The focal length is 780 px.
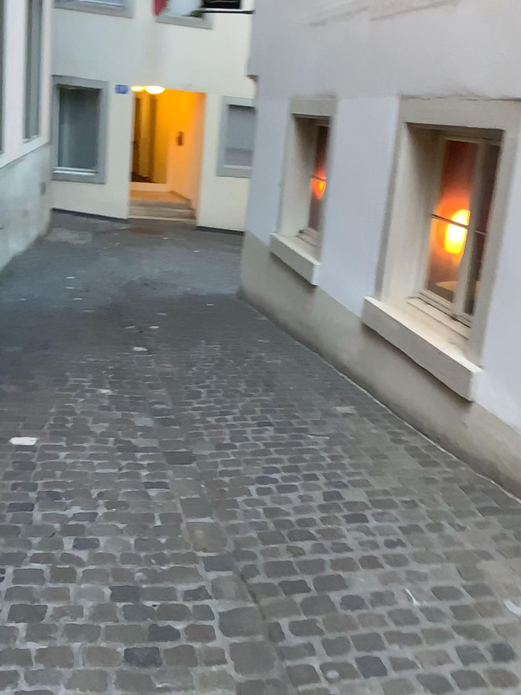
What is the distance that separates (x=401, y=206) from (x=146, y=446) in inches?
79.1

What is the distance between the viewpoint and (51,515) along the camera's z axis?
9.07 feet

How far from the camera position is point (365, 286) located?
15.7ft

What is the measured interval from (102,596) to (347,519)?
99 cm

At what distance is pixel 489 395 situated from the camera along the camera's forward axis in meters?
3.34

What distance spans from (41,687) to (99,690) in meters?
0.13

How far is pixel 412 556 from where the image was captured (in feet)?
8.60

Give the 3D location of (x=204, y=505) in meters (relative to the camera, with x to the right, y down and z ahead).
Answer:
(-0.21, 0.59, 2.97)

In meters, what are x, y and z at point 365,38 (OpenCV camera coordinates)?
(0.66, -1.96, 4.79)

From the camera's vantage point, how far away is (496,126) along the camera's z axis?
11.0ft

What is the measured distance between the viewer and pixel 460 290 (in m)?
4.18

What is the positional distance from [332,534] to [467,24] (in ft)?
7.95

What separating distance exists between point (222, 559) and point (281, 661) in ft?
1.80

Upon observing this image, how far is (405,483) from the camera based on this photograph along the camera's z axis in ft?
10.7

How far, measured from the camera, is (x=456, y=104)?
3.66 meters

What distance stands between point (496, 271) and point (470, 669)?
1778mm

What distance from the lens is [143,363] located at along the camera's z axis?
4983 millimetres

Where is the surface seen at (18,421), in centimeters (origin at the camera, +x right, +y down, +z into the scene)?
(-113, 34, 370)
